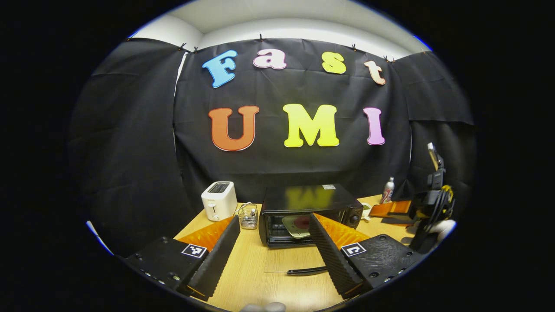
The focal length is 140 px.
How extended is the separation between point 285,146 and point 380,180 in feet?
2.348

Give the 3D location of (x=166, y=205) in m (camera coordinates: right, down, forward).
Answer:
(-0.638, 0.305, 0.575)

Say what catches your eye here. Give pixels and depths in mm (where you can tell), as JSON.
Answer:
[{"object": "door handle", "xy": [305, 271]}, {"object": "black electric oven", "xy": [303, 202], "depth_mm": 399}, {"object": "white plate", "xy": [291, 226], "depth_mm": 440}, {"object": "white toaster", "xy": [218, 200], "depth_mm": 492}, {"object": "small wire basket", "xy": [249, 216]}]

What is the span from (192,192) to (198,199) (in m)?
0.063

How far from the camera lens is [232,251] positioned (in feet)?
1.152

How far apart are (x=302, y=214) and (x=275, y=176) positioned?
42.4 centimetres

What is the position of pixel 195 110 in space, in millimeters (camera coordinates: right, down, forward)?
(-491, -339, 694)

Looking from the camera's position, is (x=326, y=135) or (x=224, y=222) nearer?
(x=224, y=222)

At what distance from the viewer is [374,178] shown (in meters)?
0.756

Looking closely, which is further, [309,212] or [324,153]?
[324,153]

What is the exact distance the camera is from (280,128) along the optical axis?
28.89 inches

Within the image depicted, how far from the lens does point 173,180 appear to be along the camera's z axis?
65.1cm

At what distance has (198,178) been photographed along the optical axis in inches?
30.11

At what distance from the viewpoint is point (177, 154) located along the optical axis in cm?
69.6

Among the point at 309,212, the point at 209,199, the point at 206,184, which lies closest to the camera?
the point at 309,212

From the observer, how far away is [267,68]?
26.95 inches

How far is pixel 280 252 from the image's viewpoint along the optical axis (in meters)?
0.360

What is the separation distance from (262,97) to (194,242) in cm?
80.1
